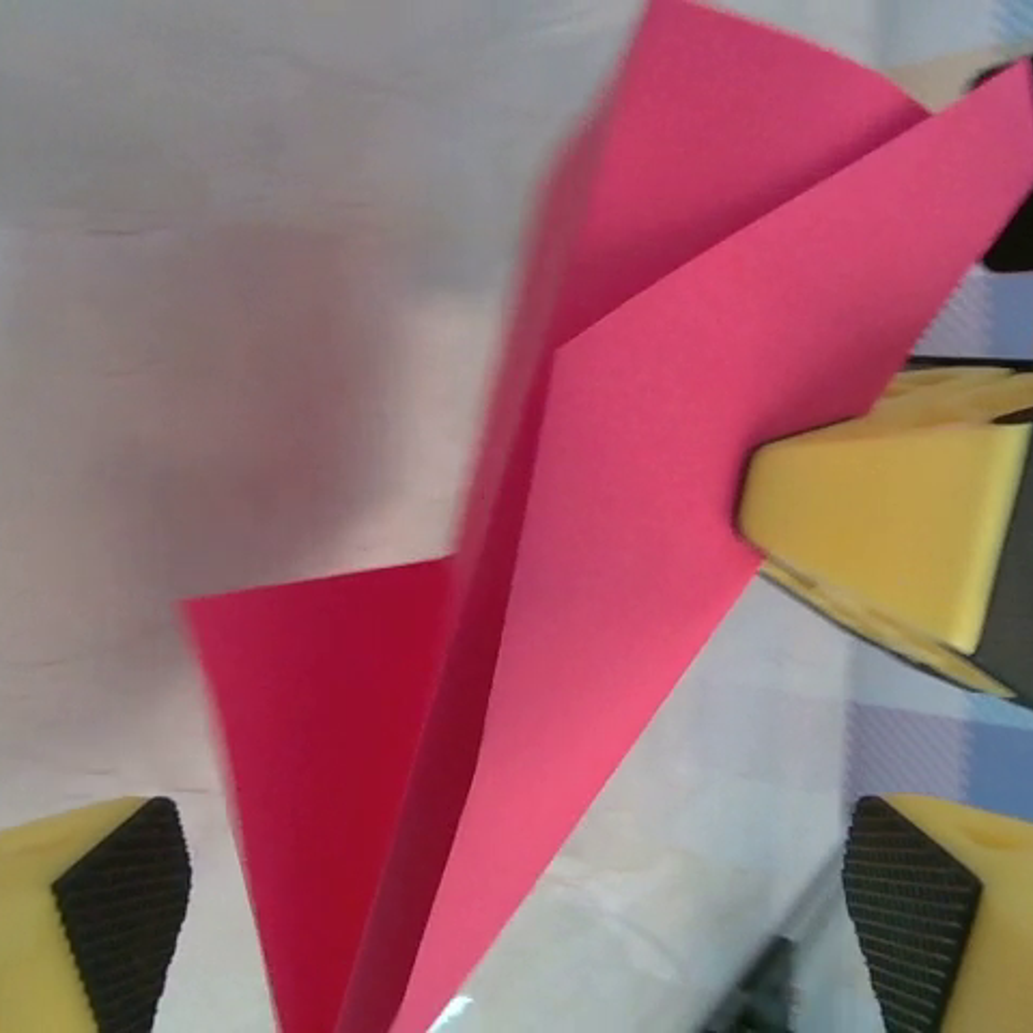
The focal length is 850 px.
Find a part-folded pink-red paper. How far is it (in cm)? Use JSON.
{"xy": [760, 220], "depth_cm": 12.0}
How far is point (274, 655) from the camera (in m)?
0.140
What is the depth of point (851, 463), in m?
0.124
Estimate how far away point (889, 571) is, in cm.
12.3
